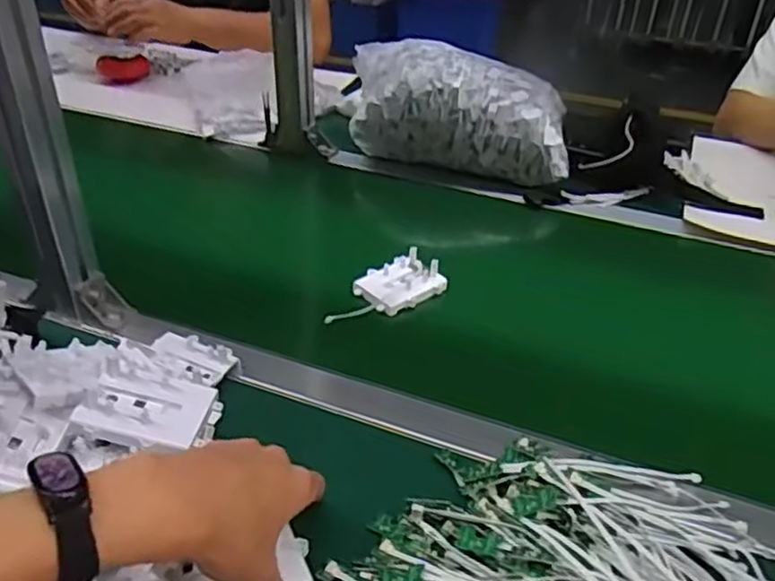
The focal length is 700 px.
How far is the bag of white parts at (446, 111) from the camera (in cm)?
97.5
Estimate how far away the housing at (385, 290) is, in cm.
72.5
